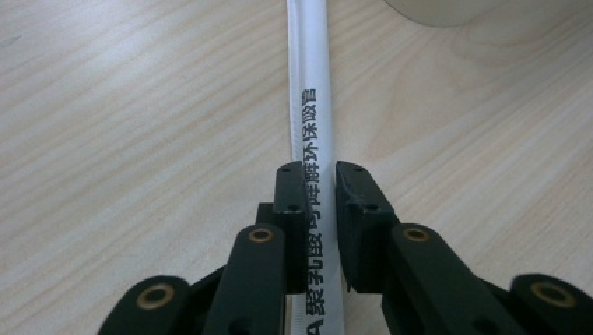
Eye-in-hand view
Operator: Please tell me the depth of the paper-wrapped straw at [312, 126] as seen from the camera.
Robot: About 11.0 cm
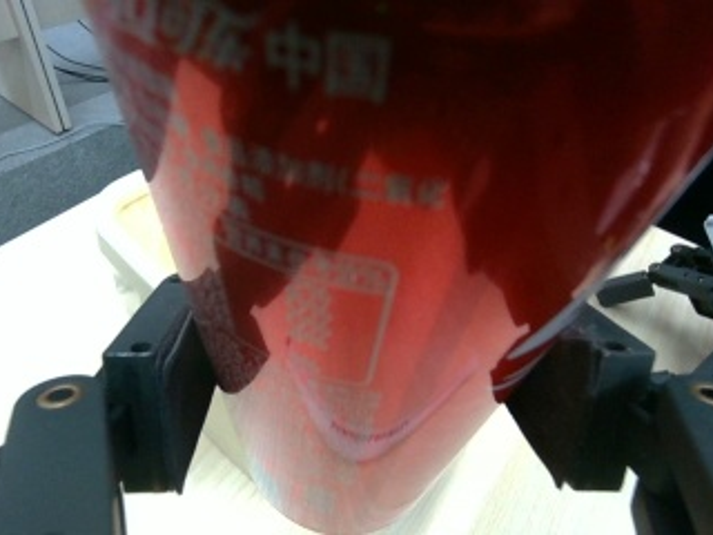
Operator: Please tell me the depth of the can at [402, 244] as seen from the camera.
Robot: About 4.2 cm
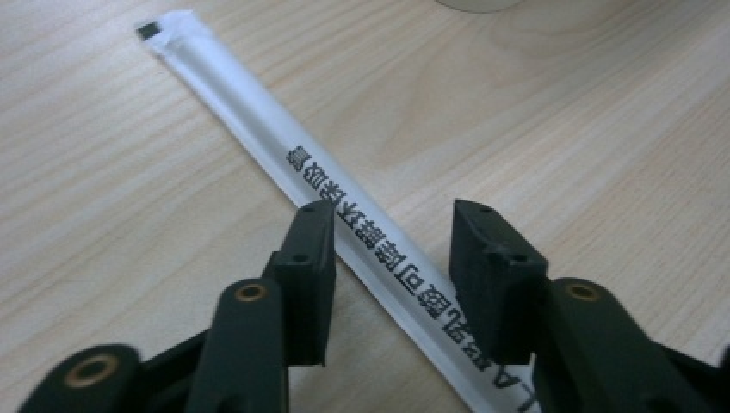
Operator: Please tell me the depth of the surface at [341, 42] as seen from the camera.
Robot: About 15.2 cm
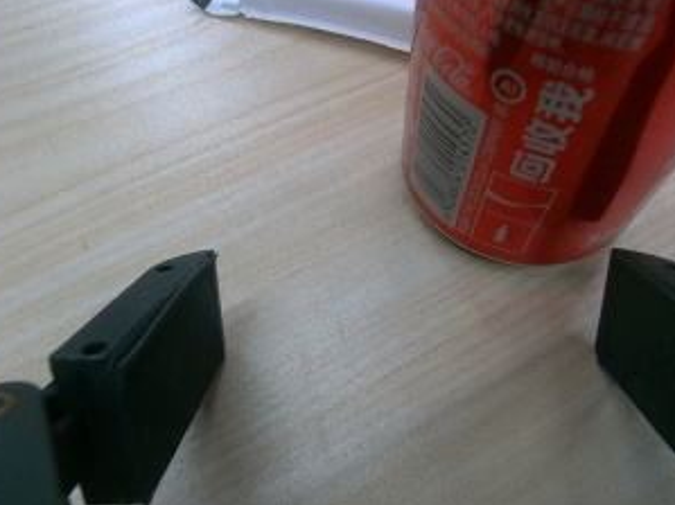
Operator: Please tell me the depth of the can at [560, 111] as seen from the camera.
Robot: About 6.8 cm
